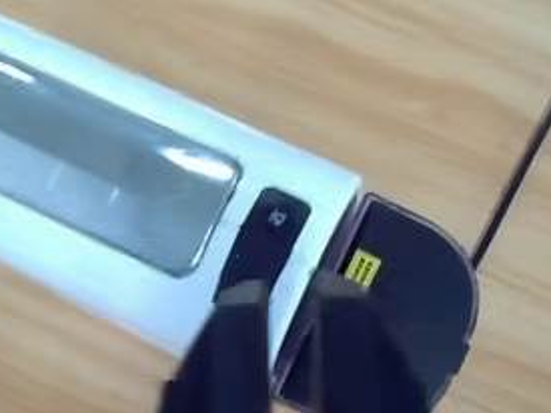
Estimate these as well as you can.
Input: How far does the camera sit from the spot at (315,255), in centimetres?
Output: 21.8 cm
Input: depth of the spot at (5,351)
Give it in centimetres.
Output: 43.6 cm
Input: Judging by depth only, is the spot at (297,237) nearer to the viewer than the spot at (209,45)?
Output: Yes
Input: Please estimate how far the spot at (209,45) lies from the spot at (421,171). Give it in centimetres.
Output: 19.3 cm
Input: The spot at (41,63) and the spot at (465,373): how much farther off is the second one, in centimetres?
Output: 15.5 cm
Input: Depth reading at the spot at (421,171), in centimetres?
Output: 45.4 cm
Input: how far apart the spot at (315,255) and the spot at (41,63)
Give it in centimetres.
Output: 13.7 cm
